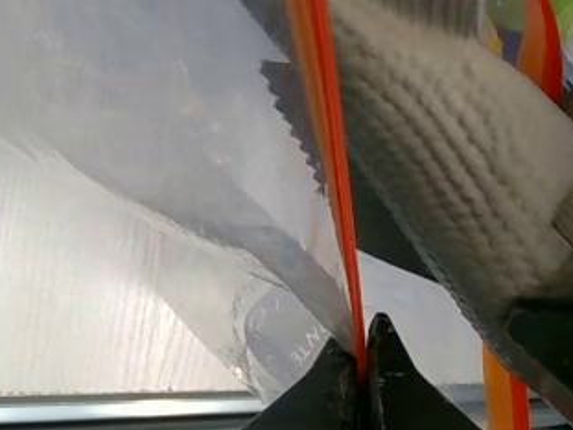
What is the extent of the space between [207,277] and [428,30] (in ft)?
0.84

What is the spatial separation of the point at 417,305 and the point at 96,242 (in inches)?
8.12

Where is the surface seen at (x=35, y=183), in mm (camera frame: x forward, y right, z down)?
(332, -110, -14)

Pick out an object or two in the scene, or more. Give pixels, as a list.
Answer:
- clear zip-top bag [126,183]

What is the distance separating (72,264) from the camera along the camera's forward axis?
0.35m

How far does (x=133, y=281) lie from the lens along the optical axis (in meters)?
0.36

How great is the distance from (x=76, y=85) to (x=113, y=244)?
76mm

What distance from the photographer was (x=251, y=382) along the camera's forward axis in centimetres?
40.5

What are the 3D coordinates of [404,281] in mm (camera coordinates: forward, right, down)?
(443, 74, 41)

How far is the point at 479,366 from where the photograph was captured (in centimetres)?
49.3

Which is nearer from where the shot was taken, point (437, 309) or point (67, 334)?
point (67, 334)

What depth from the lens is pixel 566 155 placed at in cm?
14.6

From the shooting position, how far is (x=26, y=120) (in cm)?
32.5

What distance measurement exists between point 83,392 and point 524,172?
0.28 meters

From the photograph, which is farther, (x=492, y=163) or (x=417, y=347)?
(x=417, y=347)

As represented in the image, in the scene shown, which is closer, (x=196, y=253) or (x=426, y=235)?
(x=426, y=235)

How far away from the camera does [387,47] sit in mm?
141

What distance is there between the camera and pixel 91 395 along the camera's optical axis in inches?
14.43
